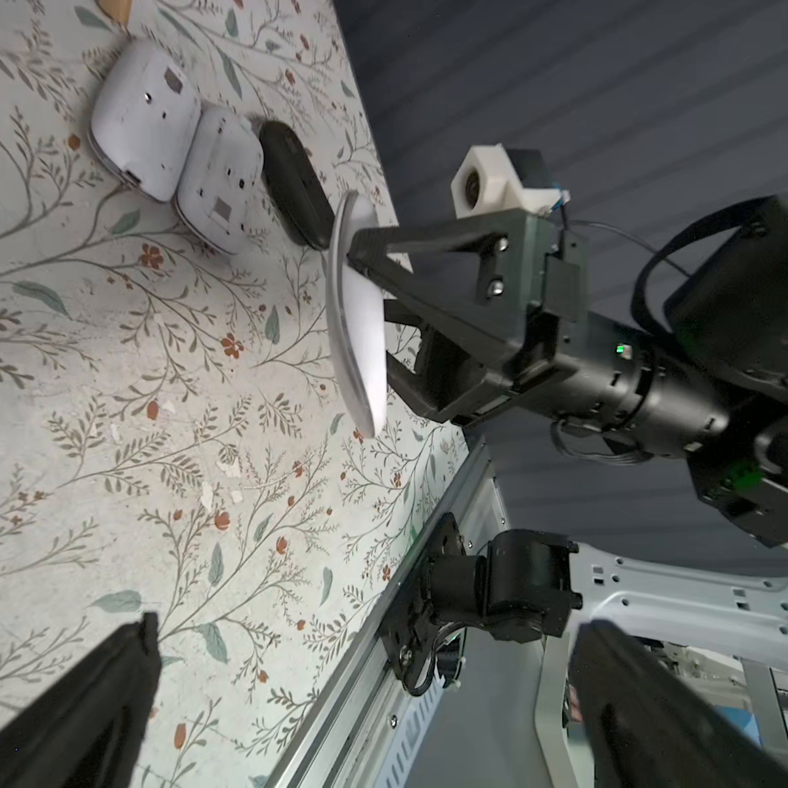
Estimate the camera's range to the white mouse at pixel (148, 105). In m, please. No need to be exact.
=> approximately 0.27 meters
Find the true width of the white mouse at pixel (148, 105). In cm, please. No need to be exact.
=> approximately 6 centimeters
